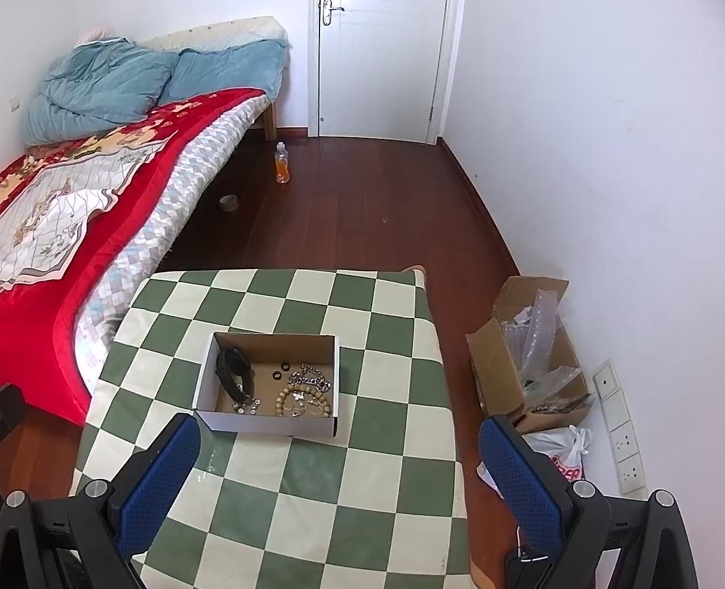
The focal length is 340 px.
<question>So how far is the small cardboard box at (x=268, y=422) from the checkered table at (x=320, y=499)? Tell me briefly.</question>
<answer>About 12.2 cm.</answer>
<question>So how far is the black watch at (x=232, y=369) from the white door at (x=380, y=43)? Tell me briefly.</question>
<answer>About 221.8 cm.</answer>
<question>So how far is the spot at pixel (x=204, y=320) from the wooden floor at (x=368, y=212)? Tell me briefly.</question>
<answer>About 119.6 cm.</answer>
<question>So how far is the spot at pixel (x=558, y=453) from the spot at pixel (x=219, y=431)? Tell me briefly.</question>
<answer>About 75.3 cm.</answer>
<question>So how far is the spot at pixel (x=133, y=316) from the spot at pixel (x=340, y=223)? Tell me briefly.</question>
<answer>About 110.8 cm.</answer>
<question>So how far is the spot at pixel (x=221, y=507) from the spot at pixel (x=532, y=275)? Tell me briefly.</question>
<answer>About 124.4 cm.</answer>
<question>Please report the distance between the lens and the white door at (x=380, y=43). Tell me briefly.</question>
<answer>I'd estimate 175.5 cm.</answer>
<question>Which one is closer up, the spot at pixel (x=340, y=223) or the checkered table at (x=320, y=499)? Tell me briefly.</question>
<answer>Closer: the checkered table at (x=320, y=499)</answer>
